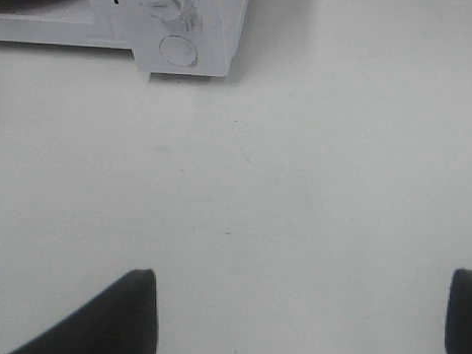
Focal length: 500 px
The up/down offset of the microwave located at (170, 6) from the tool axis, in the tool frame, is 5.1 centimetres up.
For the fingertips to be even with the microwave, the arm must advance 36.4 centimetres.
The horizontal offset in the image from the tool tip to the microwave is 10.9 centimetres to the left.
